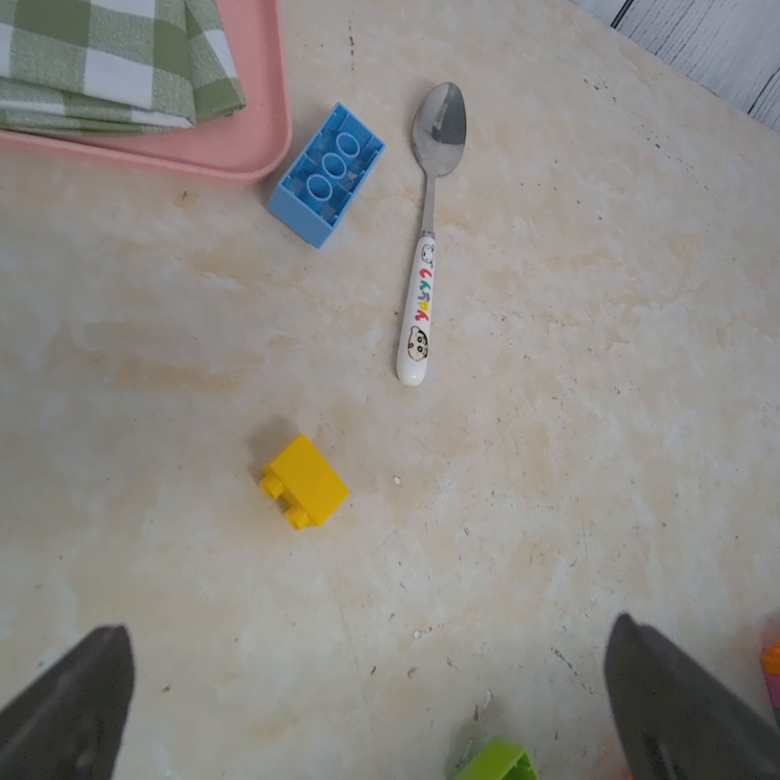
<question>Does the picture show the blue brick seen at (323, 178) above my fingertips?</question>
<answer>Yes.</answer>
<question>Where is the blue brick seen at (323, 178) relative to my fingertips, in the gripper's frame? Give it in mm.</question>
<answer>Shift 16 mm left, 49 mm up and 190 mm forward.</answer>
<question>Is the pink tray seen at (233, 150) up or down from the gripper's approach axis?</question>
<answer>To aim directly at the pink tray seen at (233, 150), the end effector must shift, in its own frame, up.</answer>
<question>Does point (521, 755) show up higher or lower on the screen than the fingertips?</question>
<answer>Point (521, 755) is lower in the shot.</answer>
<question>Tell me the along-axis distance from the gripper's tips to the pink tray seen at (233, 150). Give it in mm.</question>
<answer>200 mm more.</answer>
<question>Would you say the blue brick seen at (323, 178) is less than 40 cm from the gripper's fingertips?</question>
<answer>Yes</answer>
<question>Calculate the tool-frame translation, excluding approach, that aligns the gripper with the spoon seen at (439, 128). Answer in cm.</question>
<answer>To center the spoon seen at (439, 128) on the tool axis, the gripper moves 4.9 cm right and 6.4 cm up.</answer>
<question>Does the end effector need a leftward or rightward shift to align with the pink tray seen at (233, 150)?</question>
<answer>Pretty sure it's left.</answer>
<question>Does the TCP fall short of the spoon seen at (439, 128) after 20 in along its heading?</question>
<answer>No</answer>
